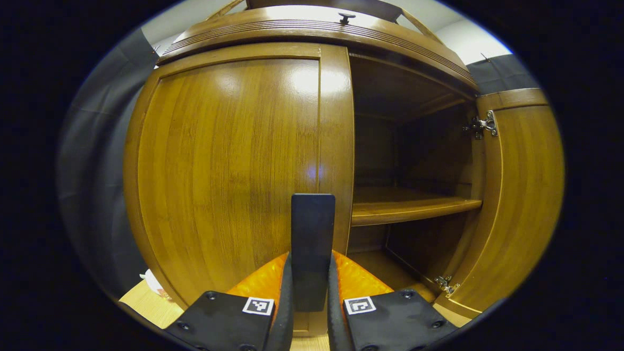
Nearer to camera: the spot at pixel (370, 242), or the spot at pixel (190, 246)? the spot at pixel (190, 246)
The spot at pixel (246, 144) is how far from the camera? approx. 14.8cm
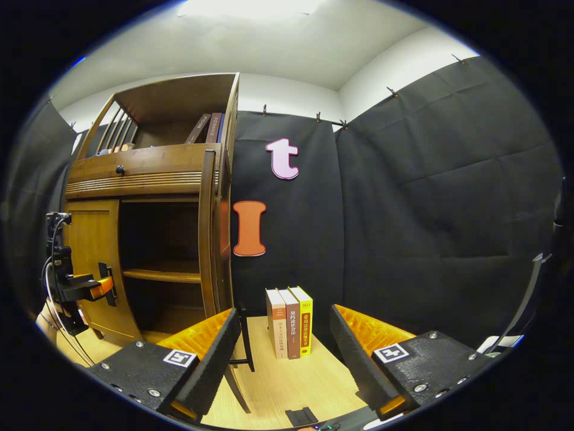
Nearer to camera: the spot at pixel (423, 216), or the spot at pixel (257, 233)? the spot at pixel (423, 216)
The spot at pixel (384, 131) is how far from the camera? approx. 85.0cm
